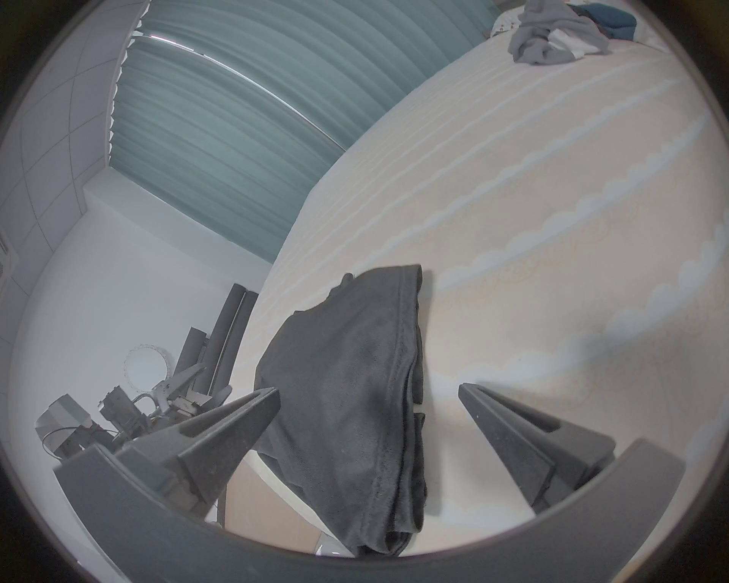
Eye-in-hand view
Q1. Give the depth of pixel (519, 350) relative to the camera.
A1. 0.08 meters.

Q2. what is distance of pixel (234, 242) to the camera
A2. 2.05 meters.

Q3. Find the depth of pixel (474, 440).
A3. 0.08 meters.

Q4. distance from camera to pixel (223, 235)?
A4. 1.96 meters.

